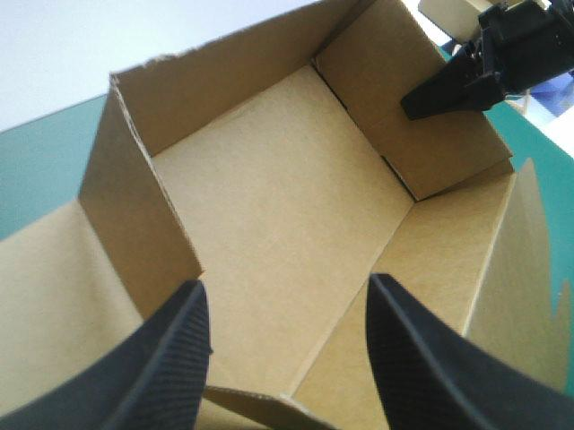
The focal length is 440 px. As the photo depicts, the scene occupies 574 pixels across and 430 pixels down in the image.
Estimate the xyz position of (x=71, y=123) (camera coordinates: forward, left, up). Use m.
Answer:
(0.581, 0.275, 0.091)

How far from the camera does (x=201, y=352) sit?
0.109 m

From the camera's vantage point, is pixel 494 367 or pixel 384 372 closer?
pixel 494 367

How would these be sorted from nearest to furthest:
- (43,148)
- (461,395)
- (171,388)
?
(461,395) → (171,388) → (43,148)

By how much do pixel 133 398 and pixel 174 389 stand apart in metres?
0.022

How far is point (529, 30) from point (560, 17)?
0.023 metres

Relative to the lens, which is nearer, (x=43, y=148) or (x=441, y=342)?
(x=441, y=342)

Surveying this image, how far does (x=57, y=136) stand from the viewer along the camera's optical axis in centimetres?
56.6

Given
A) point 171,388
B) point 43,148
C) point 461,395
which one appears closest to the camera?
point 461,395

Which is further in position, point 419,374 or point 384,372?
point 384,372

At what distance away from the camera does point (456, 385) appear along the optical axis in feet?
0.224

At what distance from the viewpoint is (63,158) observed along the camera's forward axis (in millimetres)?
551

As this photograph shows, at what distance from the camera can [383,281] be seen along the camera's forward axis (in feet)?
0.366

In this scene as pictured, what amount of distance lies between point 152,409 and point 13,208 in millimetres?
514

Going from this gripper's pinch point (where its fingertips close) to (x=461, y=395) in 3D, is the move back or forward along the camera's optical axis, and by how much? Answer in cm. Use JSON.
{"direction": "back", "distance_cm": 5.5}

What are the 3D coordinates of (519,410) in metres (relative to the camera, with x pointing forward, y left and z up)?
(0.060, -0.032, -0.029)

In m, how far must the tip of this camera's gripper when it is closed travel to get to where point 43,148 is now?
0.533

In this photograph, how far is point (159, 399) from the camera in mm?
78

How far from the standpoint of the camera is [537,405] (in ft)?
0.201

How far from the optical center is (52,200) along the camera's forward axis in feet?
1.700

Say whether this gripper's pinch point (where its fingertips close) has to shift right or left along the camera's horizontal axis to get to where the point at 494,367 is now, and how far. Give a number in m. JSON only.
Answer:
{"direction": "right", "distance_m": 0.033}

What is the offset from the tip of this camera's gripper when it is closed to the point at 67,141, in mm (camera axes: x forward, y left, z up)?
(446, 274, 97)

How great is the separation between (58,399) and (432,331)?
0.066 metres

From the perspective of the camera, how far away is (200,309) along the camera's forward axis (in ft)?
0.356

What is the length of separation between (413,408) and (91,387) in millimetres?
57

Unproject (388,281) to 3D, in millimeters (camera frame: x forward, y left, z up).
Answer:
(109, -26, -22)
